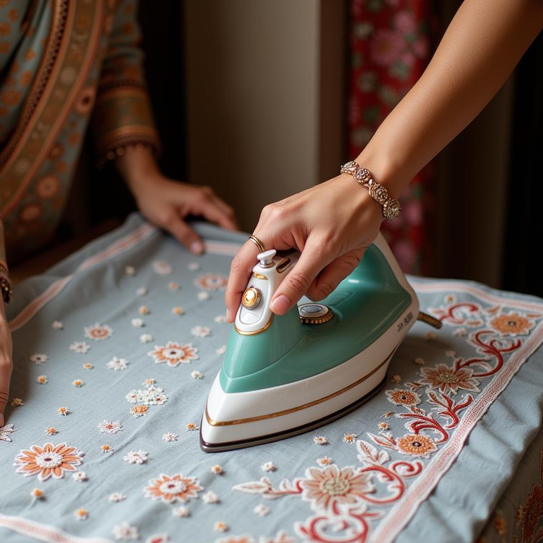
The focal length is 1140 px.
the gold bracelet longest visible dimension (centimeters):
6.6
